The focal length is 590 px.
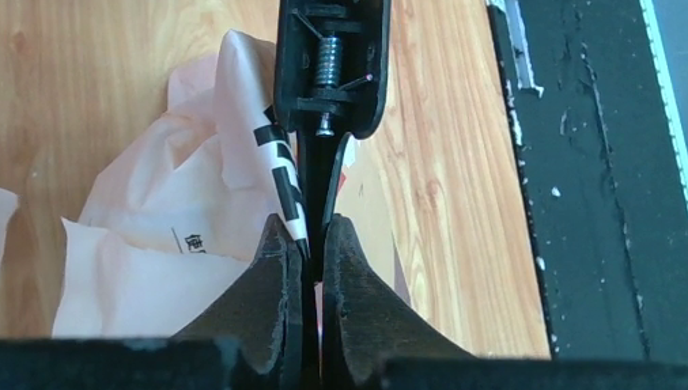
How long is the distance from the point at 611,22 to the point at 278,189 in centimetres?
34.5

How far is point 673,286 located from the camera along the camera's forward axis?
0.371 metres

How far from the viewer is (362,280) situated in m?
0.107

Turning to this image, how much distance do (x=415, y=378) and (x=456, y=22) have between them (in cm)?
34.0

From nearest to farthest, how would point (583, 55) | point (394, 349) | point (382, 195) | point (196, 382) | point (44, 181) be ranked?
point (196, 382) < point (394, 349) < point (44, 181) < point (382, 195) < point (583, 55)

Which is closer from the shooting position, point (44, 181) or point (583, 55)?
point (44, 181)

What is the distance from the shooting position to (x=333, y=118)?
0.396 feet

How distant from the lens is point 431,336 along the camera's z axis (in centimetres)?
8.5

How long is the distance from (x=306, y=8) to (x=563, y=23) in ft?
0.985

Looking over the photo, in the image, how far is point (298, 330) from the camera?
0.087m

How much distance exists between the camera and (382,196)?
0.314m

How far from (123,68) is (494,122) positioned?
0.686ft

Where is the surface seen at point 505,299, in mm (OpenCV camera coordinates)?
(89, 58, 335)

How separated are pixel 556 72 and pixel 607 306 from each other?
144 millimetres

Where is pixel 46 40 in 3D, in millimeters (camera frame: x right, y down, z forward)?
(-142, -74, 269)

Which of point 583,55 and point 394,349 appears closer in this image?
point 394,349

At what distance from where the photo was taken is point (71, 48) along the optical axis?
27.3cm

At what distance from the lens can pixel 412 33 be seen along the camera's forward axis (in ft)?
1.110

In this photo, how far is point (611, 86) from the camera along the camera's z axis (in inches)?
14.87

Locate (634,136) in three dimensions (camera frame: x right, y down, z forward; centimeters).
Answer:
(18.4, -3.7, 37.8)

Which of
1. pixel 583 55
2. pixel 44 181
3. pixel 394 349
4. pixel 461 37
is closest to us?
pixel 394 349

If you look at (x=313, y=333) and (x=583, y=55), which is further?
(x=583, y=55)
